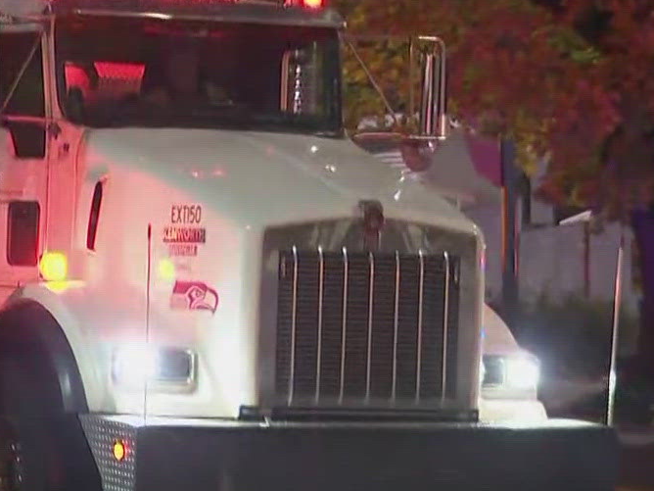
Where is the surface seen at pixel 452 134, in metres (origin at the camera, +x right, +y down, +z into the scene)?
(1.05, -0.93, 17.63)

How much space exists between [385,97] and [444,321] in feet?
5.78

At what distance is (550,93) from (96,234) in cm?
1059

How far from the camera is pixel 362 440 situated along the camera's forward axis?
30.1 ft

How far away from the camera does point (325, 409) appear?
9413 mm

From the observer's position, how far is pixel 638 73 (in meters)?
19.2

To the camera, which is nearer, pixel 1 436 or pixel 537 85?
pixel 1 436

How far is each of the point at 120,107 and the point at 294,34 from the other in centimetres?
111

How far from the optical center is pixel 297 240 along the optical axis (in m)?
9.36

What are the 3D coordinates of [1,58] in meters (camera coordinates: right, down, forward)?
(-1.69, -0.98, 10.64)

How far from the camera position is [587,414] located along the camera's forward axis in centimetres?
2195

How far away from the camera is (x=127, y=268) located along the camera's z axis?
9609 mm

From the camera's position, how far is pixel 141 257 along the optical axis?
9.55 metres

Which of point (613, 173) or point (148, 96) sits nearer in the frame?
point (148, 96)

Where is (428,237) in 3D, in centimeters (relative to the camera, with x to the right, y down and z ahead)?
(46, -4, 965)

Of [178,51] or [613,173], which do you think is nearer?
[178,51]

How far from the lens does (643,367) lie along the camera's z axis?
23.2 m

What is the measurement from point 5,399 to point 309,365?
161 cm

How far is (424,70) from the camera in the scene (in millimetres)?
11339

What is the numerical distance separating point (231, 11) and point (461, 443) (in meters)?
2.72

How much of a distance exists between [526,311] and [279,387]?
23.5m
